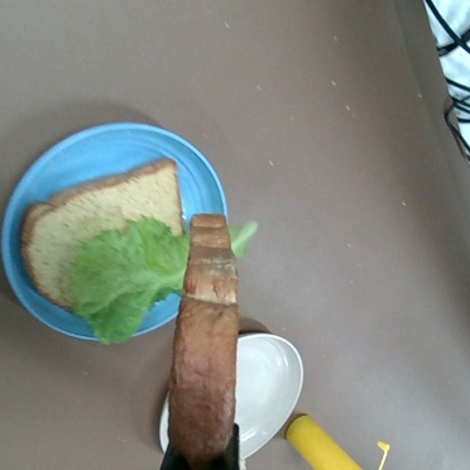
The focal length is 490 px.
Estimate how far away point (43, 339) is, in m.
0.452
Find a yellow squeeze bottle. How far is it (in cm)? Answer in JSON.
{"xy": [334, 464], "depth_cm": 65.8}
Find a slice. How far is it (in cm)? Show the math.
Location: (92, 207)
Endpoints: (27, 268), (180, 195)
Apparent size = sqrt((180 - 27)**2 + (268 - 195)**2) = 170 px
Actual size ~ 14.1 cm
Distance from the camera = focal length * actual size / apparent size = 490 * 14.1 / 170 = 40.6 cm
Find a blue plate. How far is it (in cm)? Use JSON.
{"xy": [114, 148], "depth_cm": 40.5}
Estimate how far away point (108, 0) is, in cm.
36.3
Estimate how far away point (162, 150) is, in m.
0.428
